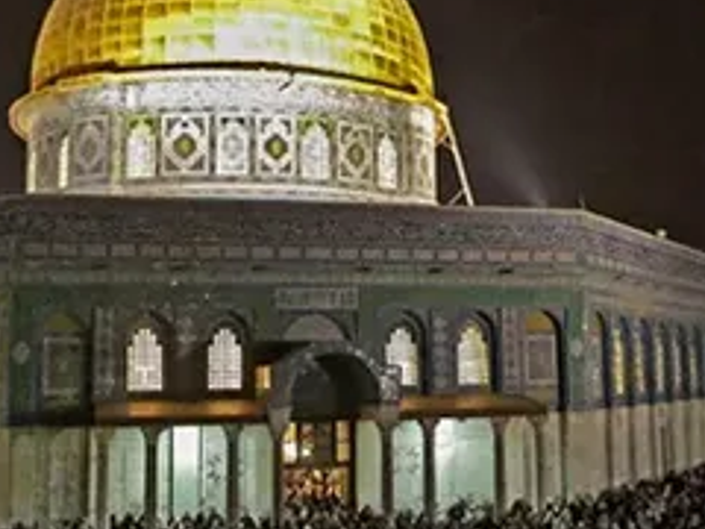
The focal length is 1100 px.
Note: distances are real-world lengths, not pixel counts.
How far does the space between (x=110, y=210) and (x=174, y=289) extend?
2.16 metres

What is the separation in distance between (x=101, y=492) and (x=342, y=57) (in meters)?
13.8

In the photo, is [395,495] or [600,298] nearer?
[395,495]

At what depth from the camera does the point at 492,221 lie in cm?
2616

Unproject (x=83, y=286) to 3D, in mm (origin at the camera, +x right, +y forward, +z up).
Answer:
(-5659, 22747, -457)

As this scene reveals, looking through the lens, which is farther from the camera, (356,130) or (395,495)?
(356,130)

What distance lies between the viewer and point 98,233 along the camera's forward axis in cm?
2291

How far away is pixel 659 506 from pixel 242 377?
885 cm

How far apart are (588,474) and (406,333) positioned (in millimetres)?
5921

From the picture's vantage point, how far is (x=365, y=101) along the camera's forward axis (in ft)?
99.0

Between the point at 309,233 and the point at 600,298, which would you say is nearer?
the point at 309,233

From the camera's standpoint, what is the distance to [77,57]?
29537 millimetres

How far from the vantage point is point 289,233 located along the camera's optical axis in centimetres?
2415

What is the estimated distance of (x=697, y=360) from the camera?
121ft

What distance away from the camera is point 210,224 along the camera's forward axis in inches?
930

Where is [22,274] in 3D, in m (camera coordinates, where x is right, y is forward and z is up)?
(-6.84, 22.31, -0.20)

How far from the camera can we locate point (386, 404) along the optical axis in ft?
74.4

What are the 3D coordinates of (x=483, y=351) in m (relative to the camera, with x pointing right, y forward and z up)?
(3.07, 26.33, -2.07)

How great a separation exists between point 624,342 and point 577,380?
14.3 ft

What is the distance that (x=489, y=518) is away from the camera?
764 inches

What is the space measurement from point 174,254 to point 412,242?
550 centimetres
